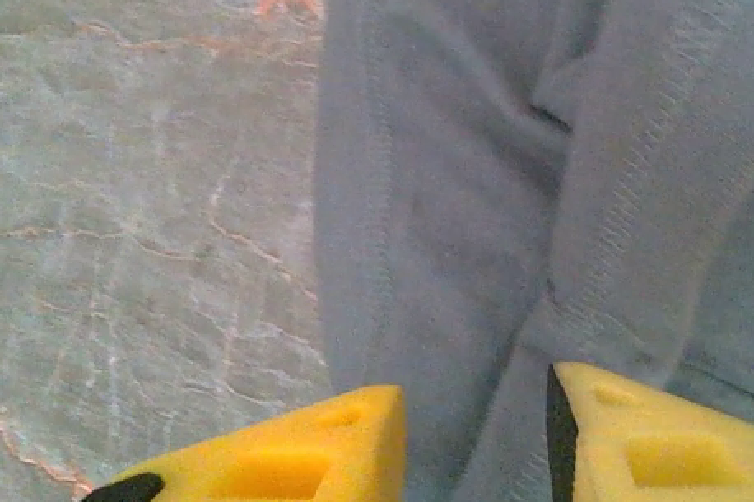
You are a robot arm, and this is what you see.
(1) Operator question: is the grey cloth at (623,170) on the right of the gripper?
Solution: yes
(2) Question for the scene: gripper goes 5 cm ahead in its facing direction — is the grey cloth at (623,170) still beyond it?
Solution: no
